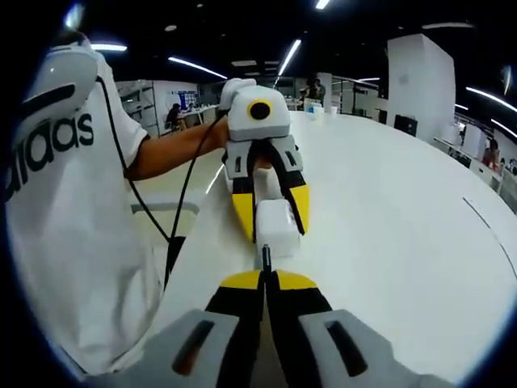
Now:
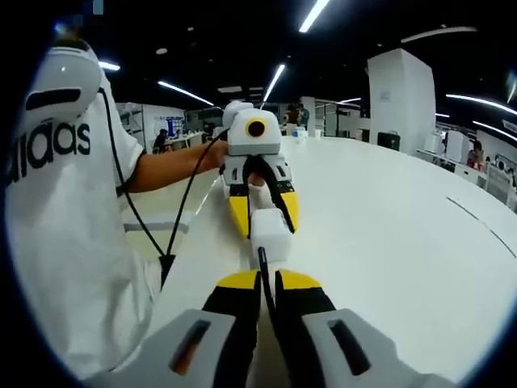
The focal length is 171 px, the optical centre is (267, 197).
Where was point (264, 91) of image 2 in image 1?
[279, 66]
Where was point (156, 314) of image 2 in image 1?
[160, 310]
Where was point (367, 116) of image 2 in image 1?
[385, 97]
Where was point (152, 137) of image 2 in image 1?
[164, 111]
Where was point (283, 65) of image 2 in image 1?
[299, 41]
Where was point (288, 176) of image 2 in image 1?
[299, 165]
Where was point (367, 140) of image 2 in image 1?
[384, 121]
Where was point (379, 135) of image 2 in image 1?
[396, 117]
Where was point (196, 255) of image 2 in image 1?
[201, 248]
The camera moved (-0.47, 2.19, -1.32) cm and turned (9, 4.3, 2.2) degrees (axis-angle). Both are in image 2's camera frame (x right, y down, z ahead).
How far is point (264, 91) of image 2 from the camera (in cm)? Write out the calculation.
Match in image 1: (279, 66)
Lens distortion: too large to triangulate
Depth by eye ~ 556.4 cm
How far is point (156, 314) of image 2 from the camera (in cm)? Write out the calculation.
Match in image 1: (160, 310)
Lens distortion: too large to triangulate
Depth by eye ~ 9.3 cm
